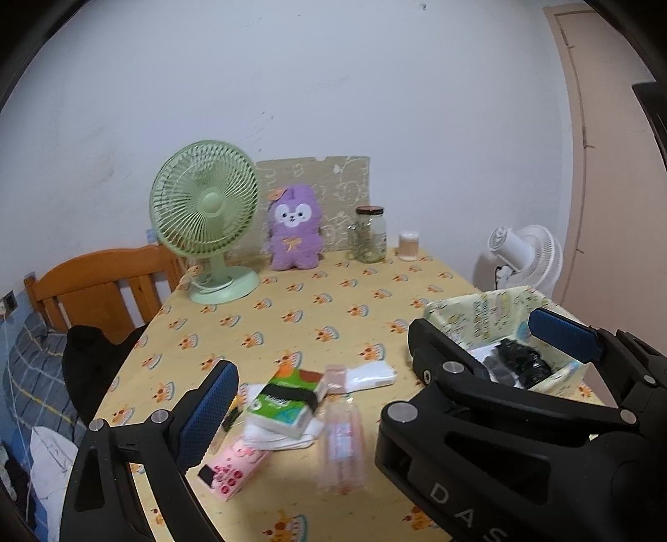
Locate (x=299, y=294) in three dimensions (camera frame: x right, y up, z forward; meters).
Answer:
(-0.075, -0.006, 0.526)

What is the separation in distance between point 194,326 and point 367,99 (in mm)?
721

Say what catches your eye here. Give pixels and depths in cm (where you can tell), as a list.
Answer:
- purple plush (294, 227): 61.0 cm
- glass jar (368, 233)
- white floor fan (525, 258): 67.3 cm
- pink case (233, 466): 19.1 cm
- clear bottle (342, 442)
- green desk fan (204, 221): 38.9 cm

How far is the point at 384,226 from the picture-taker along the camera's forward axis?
641 millimetres

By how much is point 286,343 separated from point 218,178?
307 mm

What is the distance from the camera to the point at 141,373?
0.303m

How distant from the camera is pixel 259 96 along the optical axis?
522 mm

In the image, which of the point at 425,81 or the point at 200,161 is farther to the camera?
the point at 425,81

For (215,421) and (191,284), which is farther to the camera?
(191,284)

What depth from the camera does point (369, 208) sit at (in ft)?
2.066

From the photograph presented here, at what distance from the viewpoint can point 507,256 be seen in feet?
2.256

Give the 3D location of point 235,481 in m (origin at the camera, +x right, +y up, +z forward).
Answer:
(-0.094, -0.177, 0.178)

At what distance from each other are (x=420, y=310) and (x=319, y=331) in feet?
0.611

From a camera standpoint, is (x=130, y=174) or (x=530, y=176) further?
(x=530, y=176)

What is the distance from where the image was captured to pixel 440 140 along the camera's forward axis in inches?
25.92

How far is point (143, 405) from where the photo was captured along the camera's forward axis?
25.1cm

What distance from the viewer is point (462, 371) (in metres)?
0.070

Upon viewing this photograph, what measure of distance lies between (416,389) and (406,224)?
1.946 ft
